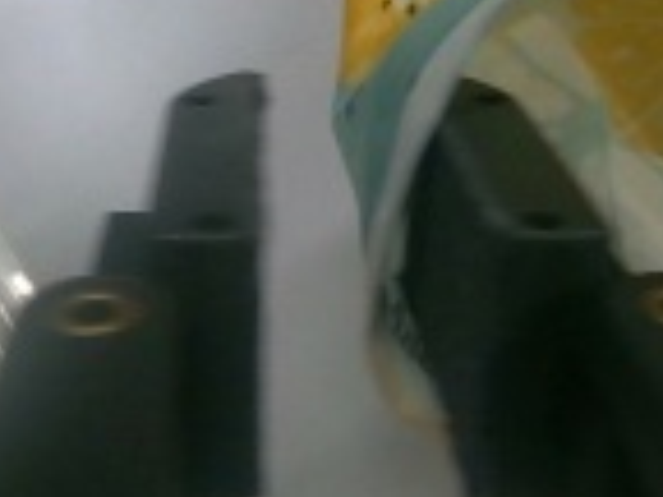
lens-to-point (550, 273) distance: 0.083 meters
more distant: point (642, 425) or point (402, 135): point (402, 135)
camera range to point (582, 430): 0.083 meters
